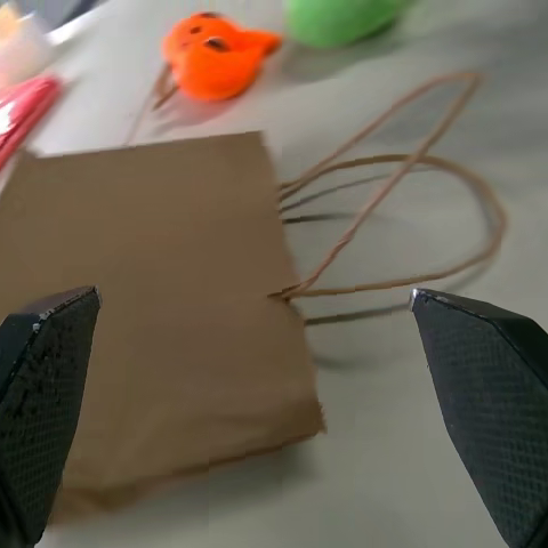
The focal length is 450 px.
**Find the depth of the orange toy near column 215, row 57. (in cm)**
33.8

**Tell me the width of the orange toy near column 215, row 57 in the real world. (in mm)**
81

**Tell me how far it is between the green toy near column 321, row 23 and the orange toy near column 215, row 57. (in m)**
0.081

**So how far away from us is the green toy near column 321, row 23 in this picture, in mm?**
300

